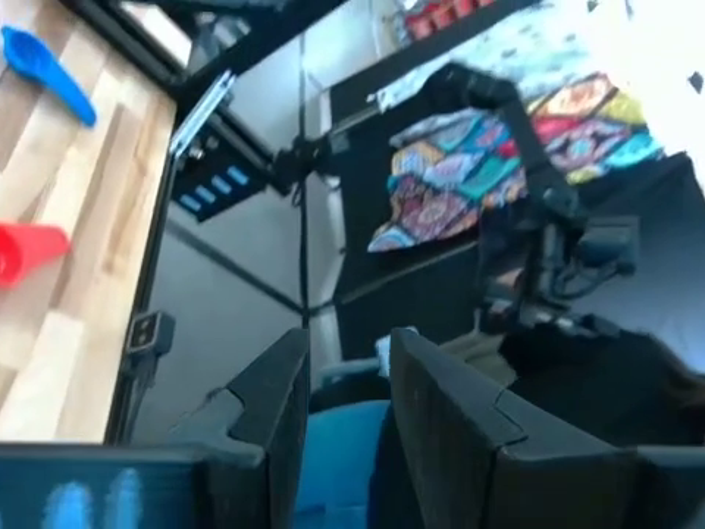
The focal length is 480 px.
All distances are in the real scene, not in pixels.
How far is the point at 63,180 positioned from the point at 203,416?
577 millimetres

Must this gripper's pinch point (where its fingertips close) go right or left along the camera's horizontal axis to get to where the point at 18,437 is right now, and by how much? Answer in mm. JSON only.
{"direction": "left", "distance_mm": 300}

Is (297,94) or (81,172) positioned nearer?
(81,172)

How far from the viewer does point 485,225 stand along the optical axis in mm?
2397

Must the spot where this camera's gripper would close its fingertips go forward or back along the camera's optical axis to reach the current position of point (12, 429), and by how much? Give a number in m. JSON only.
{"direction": "forward", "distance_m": 0.286}

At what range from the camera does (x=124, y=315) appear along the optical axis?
540 millimetres

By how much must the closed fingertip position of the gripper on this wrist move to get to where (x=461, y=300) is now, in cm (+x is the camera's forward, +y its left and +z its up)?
(212.5, -49.5, -14.5)

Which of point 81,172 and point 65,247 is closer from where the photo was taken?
point 65,247

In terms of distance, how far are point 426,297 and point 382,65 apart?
2.24m

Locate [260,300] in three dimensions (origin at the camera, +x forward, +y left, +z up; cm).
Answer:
(221.0, 43.5, -16.9)

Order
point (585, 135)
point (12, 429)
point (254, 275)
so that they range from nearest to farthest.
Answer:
point (12, 429) < point (254, 275) < point (585, 135)

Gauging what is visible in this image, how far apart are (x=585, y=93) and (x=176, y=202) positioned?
8.477 feet

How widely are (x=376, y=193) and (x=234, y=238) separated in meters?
1.16

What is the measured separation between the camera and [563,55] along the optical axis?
297.2cm

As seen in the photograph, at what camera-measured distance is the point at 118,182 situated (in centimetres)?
60.0

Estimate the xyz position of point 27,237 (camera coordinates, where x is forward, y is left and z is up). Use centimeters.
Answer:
(44.2, 32.2, 2.7)

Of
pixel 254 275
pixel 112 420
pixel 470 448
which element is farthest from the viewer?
pixel 254 275

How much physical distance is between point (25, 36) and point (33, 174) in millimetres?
169

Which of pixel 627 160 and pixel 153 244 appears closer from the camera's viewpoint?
pixel 153 244

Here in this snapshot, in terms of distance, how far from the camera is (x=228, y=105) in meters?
0.86

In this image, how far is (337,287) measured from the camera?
2.81 metres

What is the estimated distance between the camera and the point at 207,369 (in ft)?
5.78

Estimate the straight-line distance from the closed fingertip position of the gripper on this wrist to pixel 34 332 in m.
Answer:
0.46

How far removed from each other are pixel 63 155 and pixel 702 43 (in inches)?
138.90

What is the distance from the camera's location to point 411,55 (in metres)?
3.66

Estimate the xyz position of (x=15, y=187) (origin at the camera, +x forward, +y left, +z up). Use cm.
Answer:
(47.3, 35.8, 8.2)

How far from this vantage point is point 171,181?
691 millimetres
